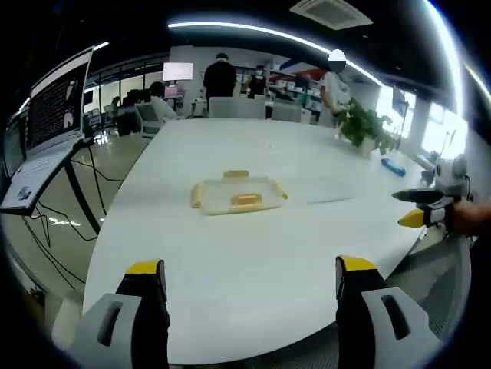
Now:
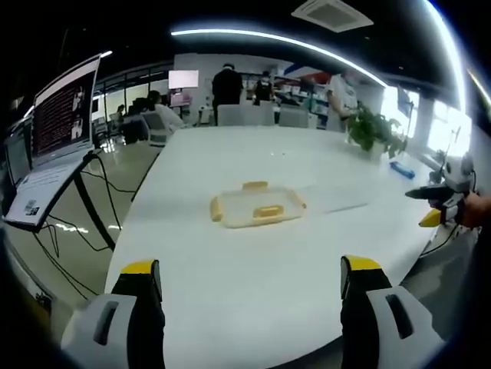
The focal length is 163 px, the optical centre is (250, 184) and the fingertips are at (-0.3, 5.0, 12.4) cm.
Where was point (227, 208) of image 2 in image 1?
[206, 196]
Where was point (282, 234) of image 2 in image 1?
[262, 222]
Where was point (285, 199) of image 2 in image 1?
[265, 189]
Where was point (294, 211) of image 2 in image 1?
[274, 200]
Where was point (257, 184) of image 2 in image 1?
[238, 174]
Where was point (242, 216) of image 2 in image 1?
[220, 204]
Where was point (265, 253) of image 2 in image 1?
[241, 240]
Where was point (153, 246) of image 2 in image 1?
[136, 232]
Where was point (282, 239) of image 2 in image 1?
[260, 227]
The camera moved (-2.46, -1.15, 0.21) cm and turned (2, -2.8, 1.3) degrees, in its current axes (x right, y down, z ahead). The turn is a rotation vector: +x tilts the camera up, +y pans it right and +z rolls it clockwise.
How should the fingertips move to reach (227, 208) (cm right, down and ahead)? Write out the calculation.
In image 1: (206, 196)
Lens distortion: small
Without the rotation = (206, 196) rotated by (-2, 2.8, -1.3) degrees = (215, 202)
Disparity in x = 215 - 227 = -12 px
Pixels from centre = 215 - 250 = -35 px
Depth = (focal length · move right - pixels from centre · move ahead) / disparity = (163 · (-2.46) - (-35) · 0.21) / (-12) = (-400.98 - (-7.35)) / (-12) = -393.63 / (-12) = 32.8 cm
Right of the camera ≈ -4.8 cm
Down from the camera ≈ 5.0 cm
Offset = (right, down, depth) - fingertips = (-4.8, 5.0, 32.8) - (-0.3, 5.0, 12.4) = (-4.5, 0.0, 20.4) cm
Is that point where the fingertips would close? no
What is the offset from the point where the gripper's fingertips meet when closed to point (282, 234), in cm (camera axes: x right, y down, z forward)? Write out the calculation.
In image 1: (262, 222)
Lens distortion: too large to triangulate
Depth by eye ≈ 28.7 cm
Right of the camera ≈ 5.9 cm
Down from the camera ≈ 9.2 cm
Offset = (right, down, depth) - fingertips = (5.9, 9.2, 28.7) - (-0.3, 5.0, 12.4) = (6.2, 4.2, 16.3) cm
Is that point where the fingertips would close? no
